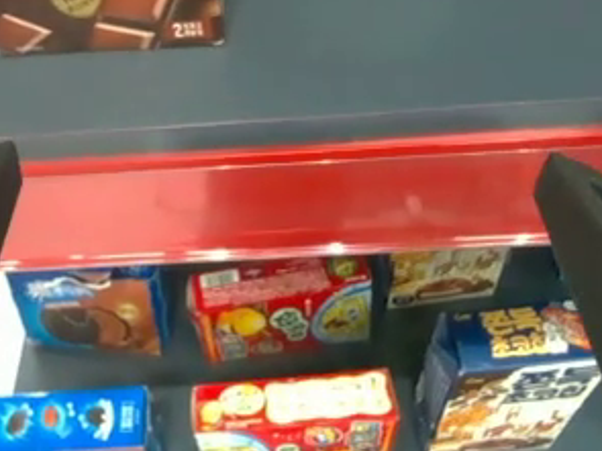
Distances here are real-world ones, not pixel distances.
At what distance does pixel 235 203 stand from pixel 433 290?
0.399 meters

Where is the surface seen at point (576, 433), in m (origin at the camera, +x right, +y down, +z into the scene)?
(0.206, 0.157, 0.532)

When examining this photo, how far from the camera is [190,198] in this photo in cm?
22.0

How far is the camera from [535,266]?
613 millimetres

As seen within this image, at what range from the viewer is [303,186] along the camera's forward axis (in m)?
0.219

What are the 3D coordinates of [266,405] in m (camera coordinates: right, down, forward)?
(-0.026, 0.125, 0.468)

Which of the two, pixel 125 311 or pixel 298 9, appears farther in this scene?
pixel 125 311

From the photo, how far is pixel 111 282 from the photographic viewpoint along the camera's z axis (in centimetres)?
50.7

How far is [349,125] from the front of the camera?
0.217 m

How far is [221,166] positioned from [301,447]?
0.325 metres

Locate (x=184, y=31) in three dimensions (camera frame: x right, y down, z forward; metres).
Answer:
(-0.042, -0.069, 0.231)

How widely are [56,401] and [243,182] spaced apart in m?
0.317

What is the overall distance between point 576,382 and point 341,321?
0.178m

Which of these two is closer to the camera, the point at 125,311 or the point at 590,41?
the point at 590,41

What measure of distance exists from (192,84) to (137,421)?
11.97 inches

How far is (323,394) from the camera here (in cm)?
47.6

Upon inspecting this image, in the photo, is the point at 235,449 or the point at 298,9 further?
the point at 235,449

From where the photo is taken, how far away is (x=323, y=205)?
22.3cm

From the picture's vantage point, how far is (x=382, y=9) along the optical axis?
0.820 ft

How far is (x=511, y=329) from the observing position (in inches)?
17.08
